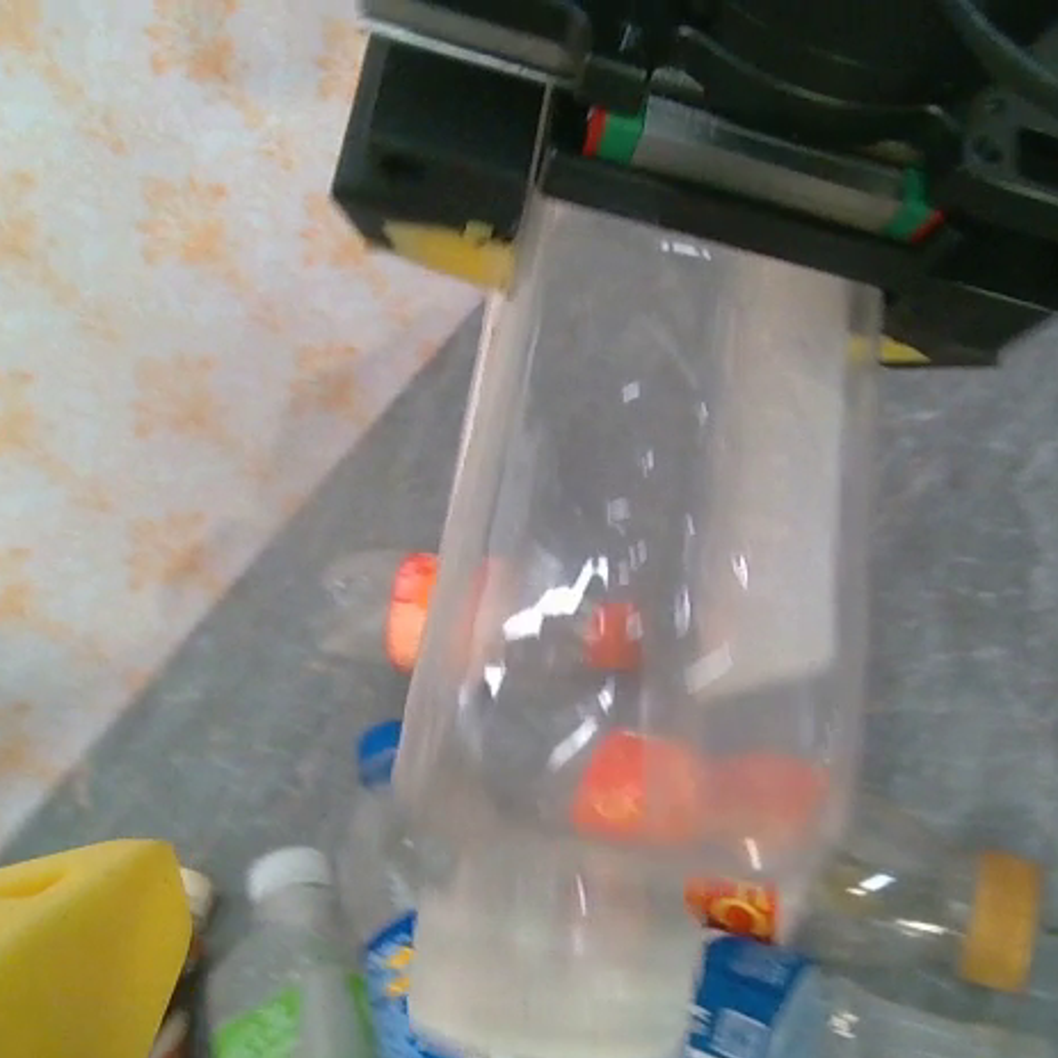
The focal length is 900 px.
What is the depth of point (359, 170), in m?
0.107
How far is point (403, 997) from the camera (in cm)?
29.8
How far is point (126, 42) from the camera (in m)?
0.442
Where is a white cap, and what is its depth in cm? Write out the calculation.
Pixel: (295, 867)
Endpoints: (247, 880), (327, 862)
Apparent span = √((327 − 247)² + (880 − 862)²) = 82 px
True span ≈ 3.2 cm
Distance = focal length × true span ÷ apparent span = 900 × 3.2 ÷ 82 = 35.1 cm
